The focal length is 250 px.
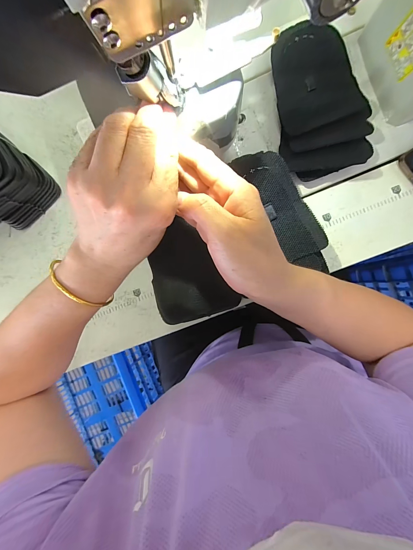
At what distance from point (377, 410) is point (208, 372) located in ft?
0.46

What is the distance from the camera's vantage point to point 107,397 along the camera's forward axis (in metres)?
0.94

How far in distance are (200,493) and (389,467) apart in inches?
4.83

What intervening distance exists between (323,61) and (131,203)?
35.1 centimetres

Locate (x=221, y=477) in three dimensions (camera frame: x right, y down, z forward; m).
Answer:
(0.011, 0.146, 0.181)

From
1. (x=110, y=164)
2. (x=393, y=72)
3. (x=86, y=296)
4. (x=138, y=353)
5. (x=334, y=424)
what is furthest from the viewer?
(x=138, y=353)

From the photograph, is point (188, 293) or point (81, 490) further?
point (188, 293)

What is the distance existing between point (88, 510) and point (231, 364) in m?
0.15

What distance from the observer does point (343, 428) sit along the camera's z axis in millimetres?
178

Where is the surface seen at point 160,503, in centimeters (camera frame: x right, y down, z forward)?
(-3.1, 15.6, 17.1)

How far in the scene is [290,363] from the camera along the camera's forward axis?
23.3cm

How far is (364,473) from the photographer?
15.6 cm

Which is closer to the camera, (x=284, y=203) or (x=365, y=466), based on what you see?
(x=365, y=466)

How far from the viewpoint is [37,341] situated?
230 mm

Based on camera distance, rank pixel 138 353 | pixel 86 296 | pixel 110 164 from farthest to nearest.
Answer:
pixel 138 353 > pixel 86 296 > pixel 110 164

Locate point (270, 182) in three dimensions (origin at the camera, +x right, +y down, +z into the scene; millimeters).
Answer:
(77, -111, 300)

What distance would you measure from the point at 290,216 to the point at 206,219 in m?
0.17

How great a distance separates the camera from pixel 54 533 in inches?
6.59

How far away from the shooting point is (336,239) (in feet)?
1.15

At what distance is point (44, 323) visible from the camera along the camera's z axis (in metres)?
0.22

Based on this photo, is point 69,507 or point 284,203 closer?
point 69,507

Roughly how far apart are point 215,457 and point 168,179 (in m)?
0.21

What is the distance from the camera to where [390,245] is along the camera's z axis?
34.5 centimetres
